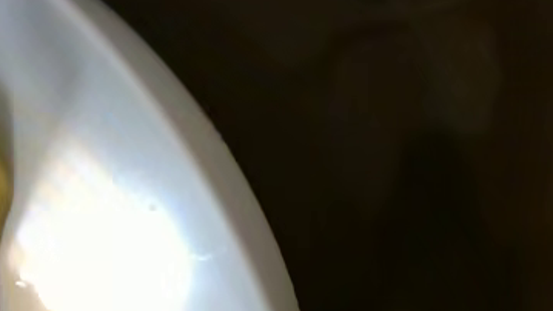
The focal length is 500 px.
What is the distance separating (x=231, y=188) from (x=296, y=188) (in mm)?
13

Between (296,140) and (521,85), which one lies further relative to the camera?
(296,140)

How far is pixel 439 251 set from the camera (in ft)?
0.283

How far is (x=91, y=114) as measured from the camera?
11.1cm

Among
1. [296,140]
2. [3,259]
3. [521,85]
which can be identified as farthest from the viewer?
[3,259]

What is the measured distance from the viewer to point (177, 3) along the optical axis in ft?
0.324

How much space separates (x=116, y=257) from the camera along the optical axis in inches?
4.71

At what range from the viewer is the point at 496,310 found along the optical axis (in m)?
0.084

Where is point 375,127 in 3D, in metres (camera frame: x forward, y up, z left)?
(0.085, 0.005, -0.017)

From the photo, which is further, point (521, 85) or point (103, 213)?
point (103, 213)

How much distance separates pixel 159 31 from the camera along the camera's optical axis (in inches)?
4.04

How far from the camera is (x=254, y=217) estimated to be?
0.101 metres

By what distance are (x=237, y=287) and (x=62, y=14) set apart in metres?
0.067

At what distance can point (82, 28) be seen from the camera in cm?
10.6

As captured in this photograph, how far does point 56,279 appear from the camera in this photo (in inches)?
5.13

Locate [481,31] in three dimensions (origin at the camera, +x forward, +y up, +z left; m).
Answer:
(0.073, 0.018, -0.030)

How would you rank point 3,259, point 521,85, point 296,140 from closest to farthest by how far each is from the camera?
point 521,85 → point 296,140 → point 3,259

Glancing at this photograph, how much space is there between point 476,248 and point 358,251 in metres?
0.022

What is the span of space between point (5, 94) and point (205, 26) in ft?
0.181

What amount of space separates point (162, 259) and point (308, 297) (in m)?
0.035

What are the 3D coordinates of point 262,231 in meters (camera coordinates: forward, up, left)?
(0.101, -0.016, 0.003)

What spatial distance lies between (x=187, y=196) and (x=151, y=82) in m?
0.024
